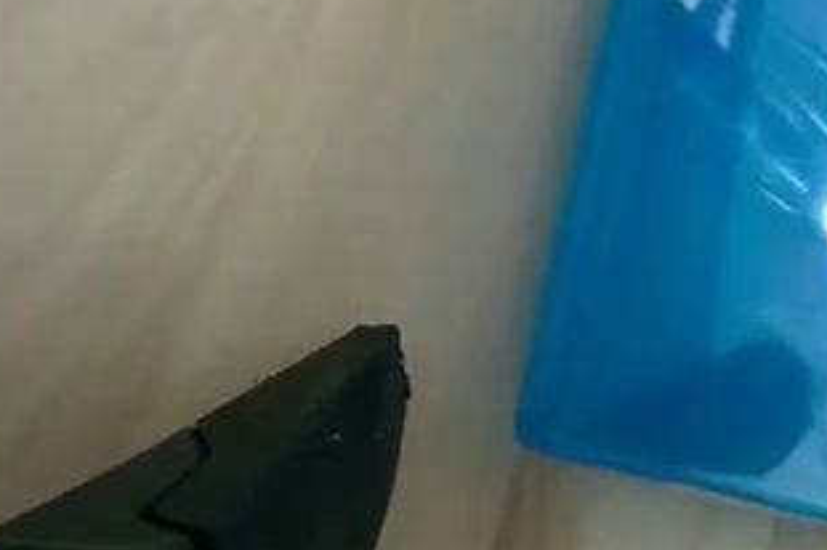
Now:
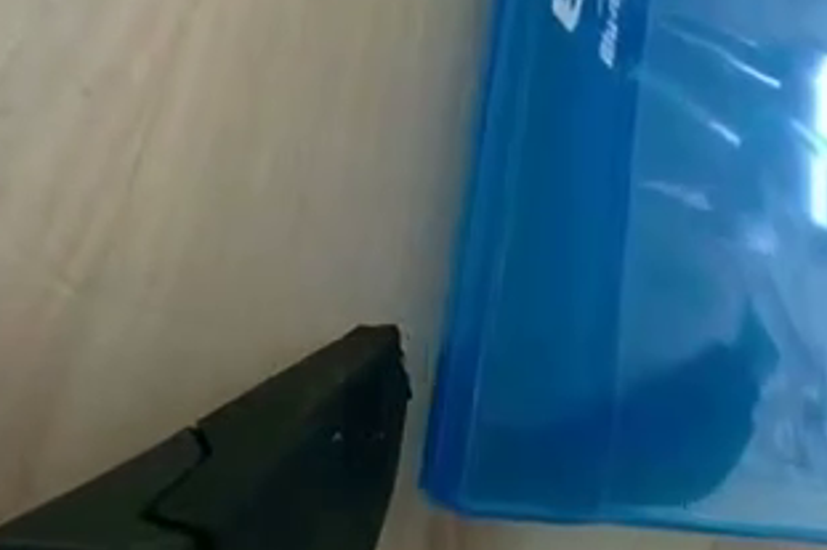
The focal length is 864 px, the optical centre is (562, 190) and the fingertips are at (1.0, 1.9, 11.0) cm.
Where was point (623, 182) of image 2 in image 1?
[728, 166]
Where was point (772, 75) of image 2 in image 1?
out of view
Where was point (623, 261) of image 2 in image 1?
[722, 243]
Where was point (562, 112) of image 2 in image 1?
[672, 91]
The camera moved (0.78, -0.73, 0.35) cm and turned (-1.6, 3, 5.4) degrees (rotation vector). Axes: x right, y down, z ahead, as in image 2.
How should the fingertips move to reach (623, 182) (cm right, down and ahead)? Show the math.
In image 1: (728, 166)
Lens distortion: small
With the camera's turn undone = (728, 166) rotated by (1.6, -3, -5.4) degrees = (678, 129)
Parallax in x = 678 - 623 = 55 px
Pixels from centre = 678 - 562 = 116 px
Depth = (focal length · move right - pixels from centre · move ahead) / parallax = (864 · 0.78 - 116 · 0.35) / 55 = (673.92 - 40.6) / 55 = 633.32 / 55 = 11.5 cm
Right of the camera = (x - centre x) · depth / focal length = (623 - 562) · 11.5 / 864 = 0.8 cm
Down from the camera = (y - centre y) · depth / focal length = (182 - 190) · 11.5 / 864 = -0.1 cm
Offset = (right, down, depth) - fingertips = (0.8, -0.1, 11.5) - (1.0, 1.9, 11.0) = (-0.2, -2.0, 0.5) cm
Would closing now pinch that exact spot? maybe
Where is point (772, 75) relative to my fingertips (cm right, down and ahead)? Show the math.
In image 1: out of view, so can't triangulate
Estimated depth ≈ 13.9 cm
Right of the camera = (x - centre x) · depth / focal length = (772 - 562) · 13.9 / 864 = 3.4 cm
Down from the camera = (y - centre y) · depth / focal length = (75 - 190) · 13.9 / 864 = -1.9 cm
Offset = (right, down, depth) - fingertips = (3.4, -1.9, 13.9) - (1.0, 1.9, 11.0) = (2.4, -3.8, 2.9) cm
Would closing now pinch that exact spot? no
